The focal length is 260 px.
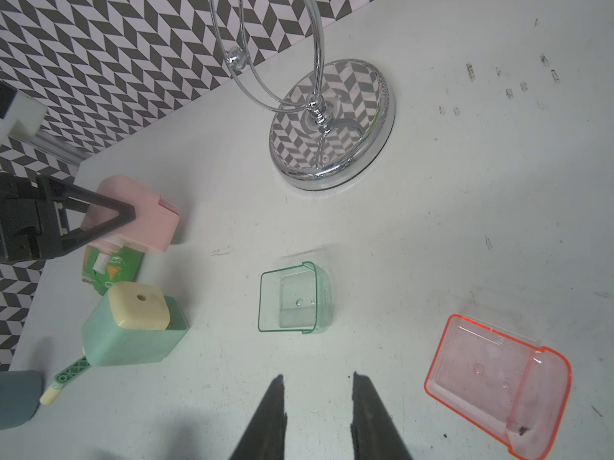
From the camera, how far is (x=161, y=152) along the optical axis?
452mm

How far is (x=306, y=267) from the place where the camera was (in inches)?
9.92

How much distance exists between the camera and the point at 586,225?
0.575 ft

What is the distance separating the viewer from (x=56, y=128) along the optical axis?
540mm

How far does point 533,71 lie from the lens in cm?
22.5

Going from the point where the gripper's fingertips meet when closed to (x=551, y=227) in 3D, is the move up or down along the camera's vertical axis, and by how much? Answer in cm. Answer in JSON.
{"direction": "up", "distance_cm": 5.5}

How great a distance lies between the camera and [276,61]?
15.30 inches

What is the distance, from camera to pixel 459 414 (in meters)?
0.167

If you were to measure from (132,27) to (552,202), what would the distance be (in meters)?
0.526

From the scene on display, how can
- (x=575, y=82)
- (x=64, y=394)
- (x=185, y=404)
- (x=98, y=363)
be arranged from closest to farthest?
(x=575, y=82), (x=98, y=363), (x=185, y=404), (x=64, y=394)

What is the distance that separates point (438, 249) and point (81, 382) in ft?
1.575

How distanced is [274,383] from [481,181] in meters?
0.214

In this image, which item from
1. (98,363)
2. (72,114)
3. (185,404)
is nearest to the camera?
(98,363)

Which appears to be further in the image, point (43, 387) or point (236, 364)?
point (43, 387)

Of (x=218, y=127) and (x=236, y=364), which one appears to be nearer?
(x=236, y=364)

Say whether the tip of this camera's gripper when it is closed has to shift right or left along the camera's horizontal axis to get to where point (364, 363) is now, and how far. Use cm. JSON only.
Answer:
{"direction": "right", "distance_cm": 4.4}

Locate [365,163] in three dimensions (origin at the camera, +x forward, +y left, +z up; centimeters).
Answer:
(26.1, -5.8, 6.1)

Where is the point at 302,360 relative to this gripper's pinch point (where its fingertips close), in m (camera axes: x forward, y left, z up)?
(0.130, 0.005, -0.054)

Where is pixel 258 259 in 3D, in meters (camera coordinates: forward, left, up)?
(0.280, 0.053, -0.031)

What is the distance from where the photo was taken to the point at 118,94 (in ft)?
1.518

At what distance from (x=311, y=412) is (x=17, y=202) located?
0.954 ft

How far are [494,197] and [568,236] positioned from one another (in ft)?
0.159

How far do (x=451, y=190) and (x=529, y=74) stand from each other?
0.369 feet

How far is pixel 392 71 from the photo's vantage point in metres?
0.286

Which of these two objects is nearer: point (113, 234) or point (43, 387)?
point (113, 234)

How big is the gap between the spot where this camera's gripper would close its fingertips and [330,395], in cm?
13.3

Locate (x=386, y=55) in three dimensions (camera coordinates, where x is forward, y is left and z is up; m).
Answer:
(0.298, -0.089, 0.183)
